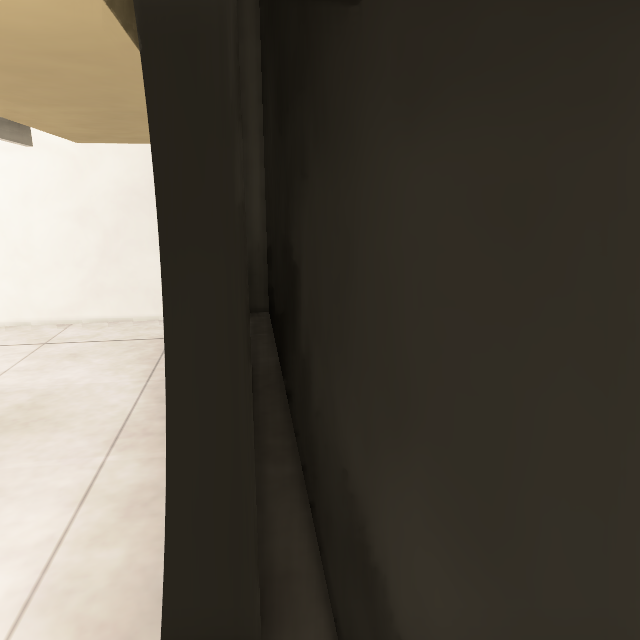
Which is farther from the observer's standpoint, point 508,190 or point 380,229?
point 380,229

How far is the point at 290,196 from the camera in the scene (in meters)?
1.272

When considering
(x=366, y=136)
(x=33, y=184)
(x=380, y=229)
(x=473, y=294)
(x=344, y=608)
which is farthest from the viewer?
(x=33, y=184)

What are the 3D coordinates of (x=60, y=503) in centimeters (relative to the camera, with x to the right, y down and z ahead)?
(-59.7, 42.2, 111.8)

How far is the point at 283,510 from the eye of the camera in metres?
1.088

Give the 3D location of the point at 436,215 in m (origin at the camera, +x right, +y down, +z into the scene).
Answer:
(0.072, -0.065, 0.301)

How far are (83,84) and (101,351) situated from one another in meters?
1.525

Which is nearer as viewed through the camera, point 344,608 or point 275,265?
point 344,608

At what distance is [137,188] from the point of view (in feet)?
8.687

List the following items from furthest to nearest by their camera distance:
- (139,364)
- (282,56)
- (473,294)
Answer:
(139,364) → (282,56) → (473,294)

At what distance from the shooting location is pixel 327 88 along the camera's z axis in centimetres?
66.3

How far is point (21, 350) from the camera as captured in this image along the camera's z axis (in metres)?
2.274

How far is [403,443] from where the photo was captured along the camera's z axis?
0.387 m

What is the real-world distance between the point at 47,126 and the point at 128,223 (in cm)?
120.5

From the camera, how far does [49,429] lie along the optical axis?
1.482 m

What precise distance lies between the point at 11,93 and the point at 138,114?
32.0cm

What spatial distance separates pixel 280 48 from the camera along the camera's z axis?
1395 mm

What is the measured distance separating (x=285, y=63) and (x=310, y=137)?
542 mm

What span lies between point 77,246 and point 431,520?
278.5 centimetres

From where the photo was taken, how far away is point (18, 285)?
8.776 ft

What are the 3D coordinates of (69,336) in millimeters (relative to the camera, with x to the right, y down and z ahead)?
(-1292, 85, 2506)

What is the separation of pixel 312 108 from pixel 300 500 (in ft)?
2.730

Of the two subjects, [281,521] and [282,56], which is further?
[282,56]
